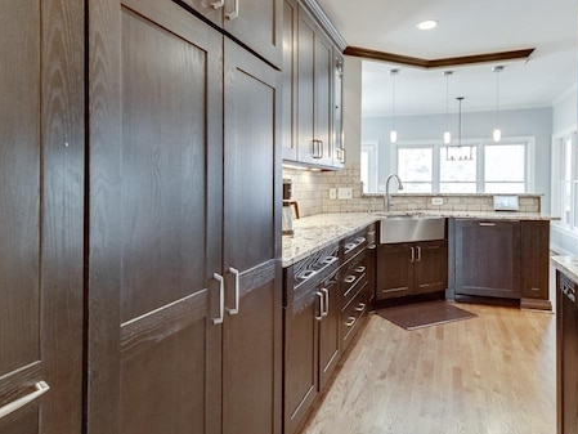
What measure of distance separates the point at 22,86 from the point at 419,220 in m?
4.11

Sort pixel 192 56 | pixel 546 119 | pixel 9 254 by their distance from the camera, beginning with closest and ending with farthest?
pixel 9 254 < pixel 192 56 < pixel 546 119

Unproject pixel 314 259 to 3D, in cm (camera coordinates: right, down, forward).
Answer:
(13, 21, 218)

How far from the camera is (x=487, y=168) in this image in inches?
325

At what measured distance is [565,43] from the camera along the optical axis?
419cm

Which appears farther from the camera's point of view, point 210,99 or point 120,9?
point 210,99

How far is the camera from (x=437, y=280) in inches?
180

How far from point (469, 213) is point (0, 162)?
4723mm

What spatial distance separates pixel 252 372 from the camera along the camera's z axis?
1.50 meters

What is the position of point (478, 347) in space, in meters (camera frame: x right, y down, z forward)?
(1.46, 1.00, 3.29)

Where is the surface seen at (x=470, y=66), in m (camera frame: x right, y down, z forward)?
(1.97, -1.63, 4.69)

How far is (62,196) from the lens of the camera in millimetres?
745

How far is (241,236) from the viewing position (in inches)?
54.5

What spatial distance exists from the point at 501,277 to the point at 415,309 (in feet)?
3.20

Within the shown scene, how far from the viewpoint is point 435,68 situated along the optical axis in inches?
188

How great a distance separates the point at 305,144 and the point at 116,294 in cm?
243

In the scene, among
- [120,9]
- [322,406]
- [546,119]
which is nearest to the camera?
[120,9]

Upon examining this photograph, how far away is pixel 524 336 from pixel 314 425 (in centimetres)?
223

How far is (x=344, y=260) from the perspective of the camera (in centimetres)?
287

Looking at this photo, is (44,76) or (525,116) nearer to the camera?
(44,76)

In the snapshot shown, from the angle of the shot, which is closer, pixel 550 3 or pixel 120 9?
pixel 120 9

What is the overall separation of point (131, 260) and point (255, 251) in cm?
62

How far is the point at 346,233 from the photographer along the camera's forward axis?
284 centimetres
